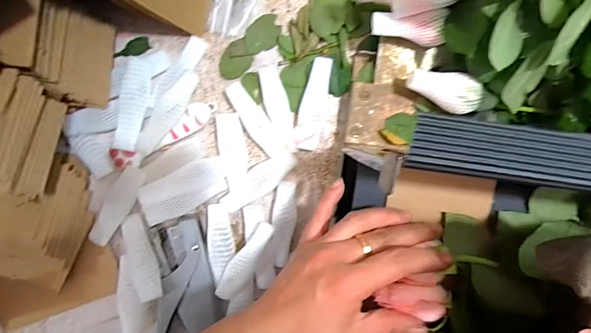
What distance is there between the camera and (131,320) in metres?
0.348

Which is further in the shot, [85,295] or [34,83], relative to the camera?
[85,295]

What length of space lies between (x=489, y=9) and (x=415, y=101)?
9.4 centimetres

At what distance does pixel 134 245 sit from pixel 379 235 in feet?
0.805

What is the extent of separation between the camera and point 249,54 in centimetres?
35.5

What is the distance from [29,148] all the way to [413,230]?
285 mm

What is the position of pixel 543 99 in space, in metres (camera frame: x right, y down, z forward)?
(0.239, -0.065, 0.333)

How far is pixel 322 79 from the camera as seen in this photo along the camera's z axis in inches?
13.65

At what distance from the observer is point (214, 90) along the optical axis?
0.360m

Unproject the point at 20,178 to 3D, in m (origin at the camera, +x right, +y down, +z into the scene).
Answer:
(-0.201, 0.009, 0.252)

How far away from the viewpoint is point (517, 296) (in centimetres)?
23.9

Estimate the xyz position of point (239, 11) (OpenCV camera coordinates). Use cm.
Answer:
(-5.7, -15.6, 35.0)

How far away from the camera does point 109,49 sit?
0.327 m

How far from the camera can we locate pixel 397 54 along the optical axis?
0.334 meters

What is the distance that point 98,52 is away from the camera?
0.310 metres

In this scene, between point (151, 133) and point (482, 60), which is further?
point (151, 133)

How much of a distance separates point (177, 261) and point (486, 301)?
275 mm

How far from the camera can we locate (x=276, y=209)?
1.169 feet

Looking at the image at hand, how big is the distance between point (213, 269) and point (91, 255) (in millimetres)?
124

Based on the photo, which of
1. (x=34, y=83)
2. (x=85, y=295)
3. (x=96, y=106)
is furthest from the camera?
(x=85, y=295)

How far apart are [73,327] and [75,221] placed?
0.407ft

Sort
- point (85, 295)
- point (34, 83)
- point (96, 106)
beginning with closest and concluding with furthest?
point (34, 83) < point (96, 106) < point (85, 295)
